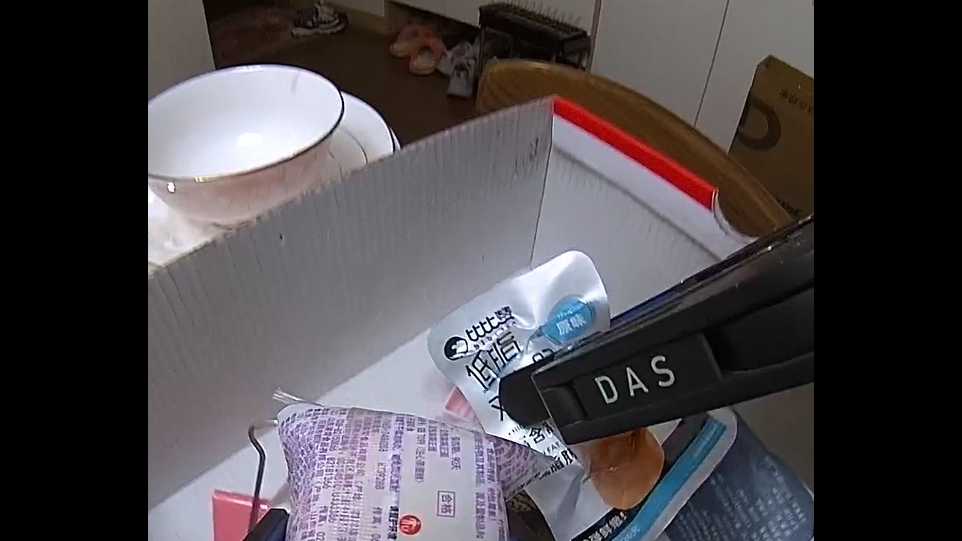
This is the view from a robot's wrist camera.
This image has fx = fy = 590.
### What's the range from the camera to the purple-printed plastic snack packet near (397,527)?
113 millimetres.

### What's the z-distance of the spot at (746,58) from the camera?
1528 millimetres.

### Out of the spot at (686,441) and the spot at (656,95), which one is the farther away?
The spot at (656,95).

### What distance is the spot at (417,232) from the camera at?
247 millimetres.

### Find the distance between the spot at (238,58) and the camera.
2288 millimetres.

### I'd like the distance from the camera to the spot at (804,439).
227 millimetres.

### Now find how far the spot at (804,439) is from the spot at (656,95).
1762 millimetres.

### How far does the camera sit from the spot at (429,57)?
2219 millimetres.

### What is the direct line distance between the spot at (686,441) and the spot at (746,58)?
1667 millimetres.

